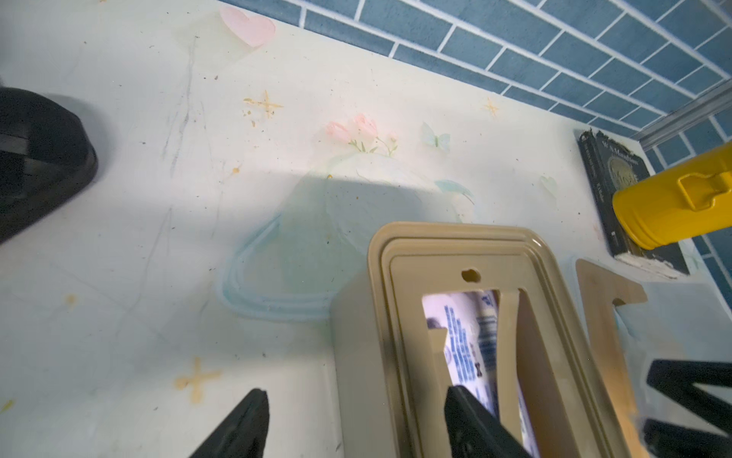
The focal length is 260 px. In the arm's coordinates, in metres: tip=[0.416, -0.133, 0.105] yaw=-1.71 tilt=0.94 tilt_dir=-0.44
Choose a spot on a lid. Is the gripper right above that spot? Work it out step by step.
Lid: at (425, 258)
Where the gripper would land: (305, 379)
Error right in the picture: about 0.035 m
Error up in the picture: about 0.052 m
Picture right, in the arm's axes = (cos(yaw), sin(yaw)) = (cos(-1.71), sin(-1.71)) = (-0.139, -0.990)
Picture up, in the arm's axes = (-sin(yaw), cos(yaw)) = (0.990, -0.139)
Move = error right * picture right + error up * picture up = 0.035 * (-0.139, -0.990) + 0.052 * (0.990, -0.139) = (0.047, -0.042) m
New position = tip + move = (0.416, -0.133) + (0.047, -0.042) = (0.463, -0.175) m
Distance to move = sqrt(0.047^2 + (-0.042)^2) = 0.063 m
Lined up (within 0.02 m)? 0.063 >= 0.02, so no
